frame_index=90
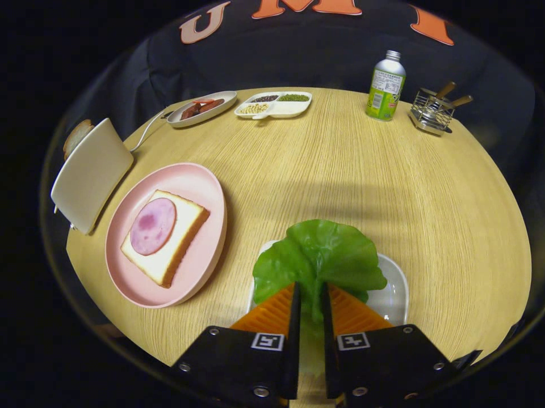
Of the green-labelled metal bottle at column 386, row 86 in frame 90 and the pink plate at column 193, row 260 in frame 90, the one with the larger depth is the green-labelled metal bottle.
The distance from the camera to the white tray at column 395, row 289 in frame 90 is 12 centimeters.
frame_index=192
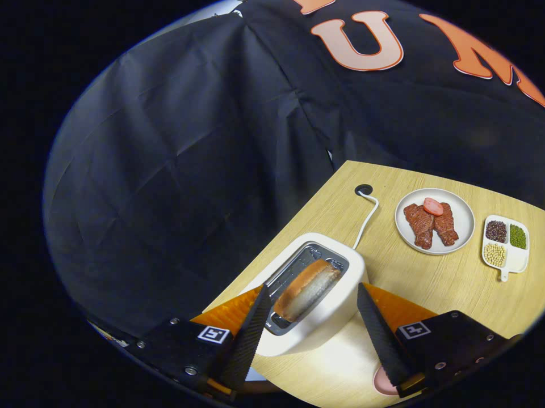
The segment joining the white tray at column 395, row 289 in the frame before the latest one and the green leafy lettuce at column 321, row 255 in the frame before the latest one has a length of 8 centimeters.
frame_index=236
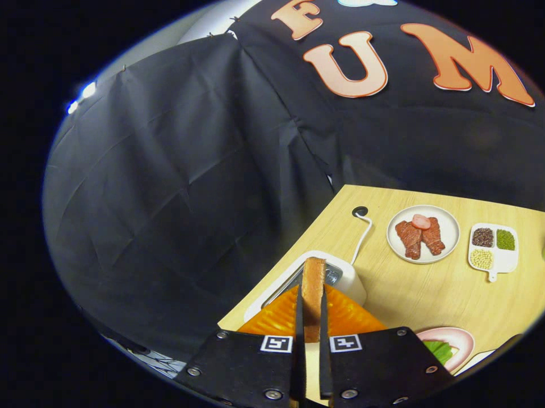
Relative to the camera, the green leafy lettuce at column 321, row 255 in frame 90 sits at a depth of 14 centimeters.
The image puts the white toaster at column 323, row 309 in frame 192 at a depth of 17 centimeters.
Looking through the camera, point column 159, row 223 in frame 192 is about 66 centimeters away.
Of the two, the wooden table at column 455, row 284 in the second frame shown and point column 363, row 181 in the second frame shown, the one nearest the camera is the wooden table at column 455, row 284 in the second frame shown.
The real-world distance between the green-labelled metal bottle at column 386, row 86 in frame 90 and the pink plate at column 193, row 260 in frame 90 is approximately 39 centimeters.
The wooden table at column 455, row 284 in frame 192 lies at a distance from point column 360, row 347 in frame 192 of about 23 centimeters.
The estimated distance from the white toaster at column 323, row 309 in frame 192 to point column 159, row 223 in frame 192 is 71 centimeters.
